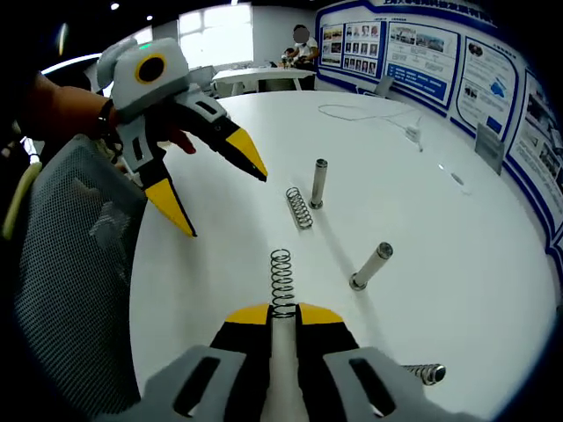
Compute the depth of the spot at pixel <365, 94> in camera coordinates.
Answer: I'd say 183.7 centimeters.
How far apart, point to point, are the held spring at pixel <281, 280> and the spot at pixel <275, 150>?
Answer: The distance is about 22.0 centimeters.
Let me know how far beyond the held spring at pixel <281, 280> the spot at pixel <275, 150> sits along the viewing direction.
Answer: Looks like 14.3 centimeters.
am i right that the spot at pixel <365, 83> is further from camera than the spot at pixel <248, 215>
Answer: yep
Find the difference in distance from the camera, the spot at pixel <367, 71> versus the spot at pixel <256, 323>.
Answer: Approximately 201.1 centimeters.
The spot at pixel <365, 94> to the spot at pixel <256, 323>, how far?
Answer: I'd say 261.8 centimeters.
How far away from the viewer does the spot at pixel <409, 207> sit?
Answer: The camera is 21.4 centimeters from the spot at pixel <409, 207>.
